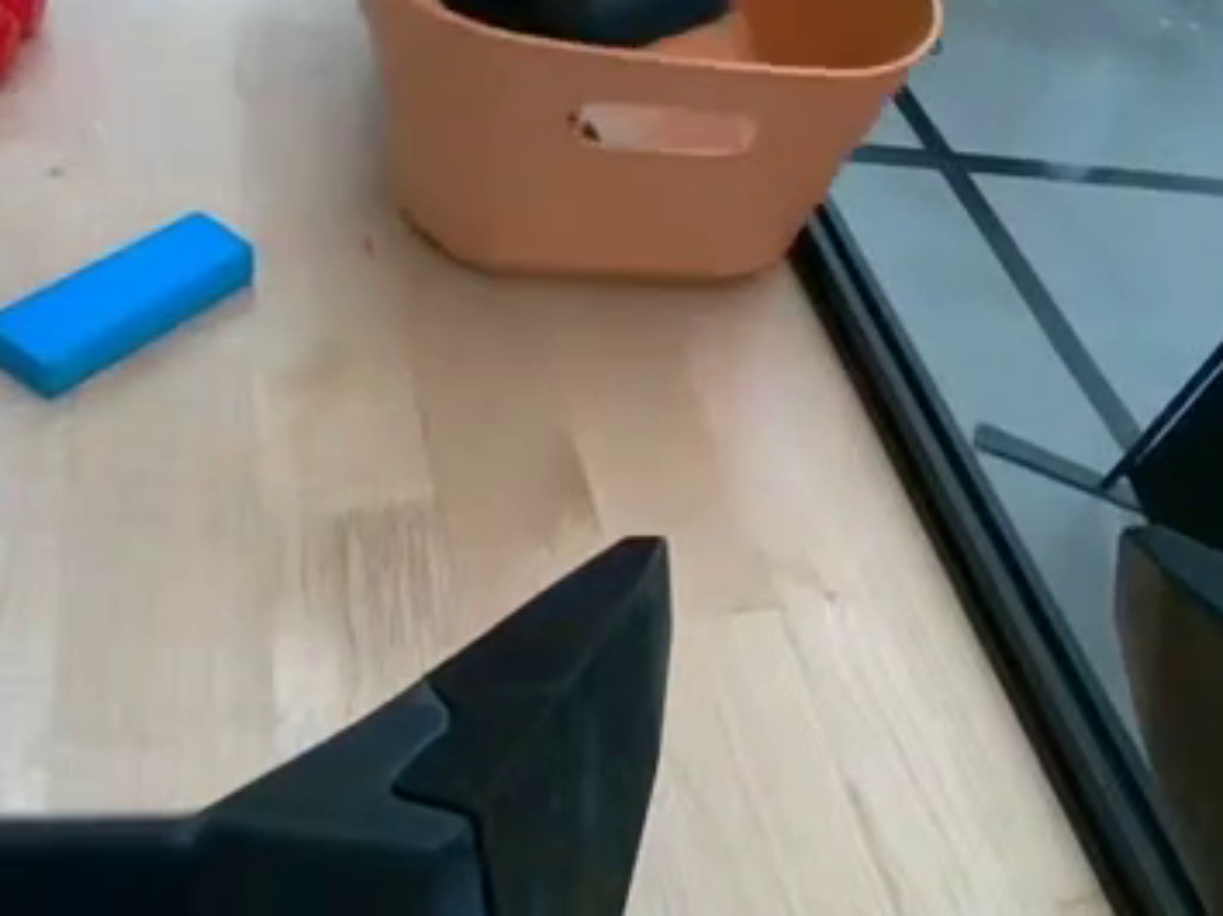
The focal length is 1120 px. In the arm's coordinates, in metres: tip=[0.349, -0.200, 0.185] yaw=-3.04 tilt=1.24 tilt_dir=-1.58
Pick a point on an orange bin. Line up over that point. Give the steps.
Orange bin: at (654, 57)
Where the gripper would land: below the image
Error right in the image: about -0.029 m
Error up in the image: about 0.243 m
Image right, in the arm's axes = (cos(yaw), sin(yaw)) = (cos(-3.04), sin(-3.04)) = (-0.995, -0.101)
Image up, in the arm's axes = (-sin(yaw), cos(yaw)) = (0.101, -0.995)
Move = error right * image right + error up * image up = -0.029 * (-0.995, -0.101) + 0.243 * (0.101, -0.995) = (0.053, -0.239) m
Target = tip + move = (0.349, -0.200) + (0.053, -0.239) = (0.402, -0.439) m
Distance to move = sqrt(0.053^2 + (-0.239)^2) = 0.245 m
Lined up before the move (within 0.02 m)? 0.245 >= 0.02, so no
